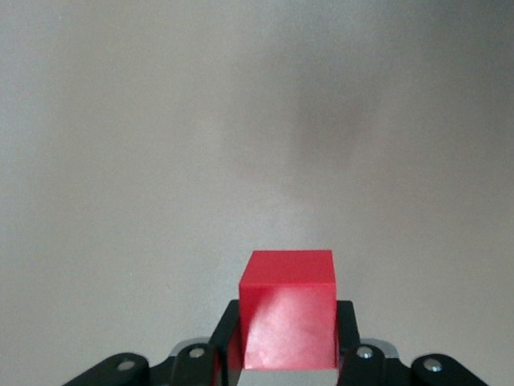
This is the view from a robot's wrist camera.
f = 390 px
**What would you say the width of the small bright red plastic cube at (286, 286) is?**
3.4 cm

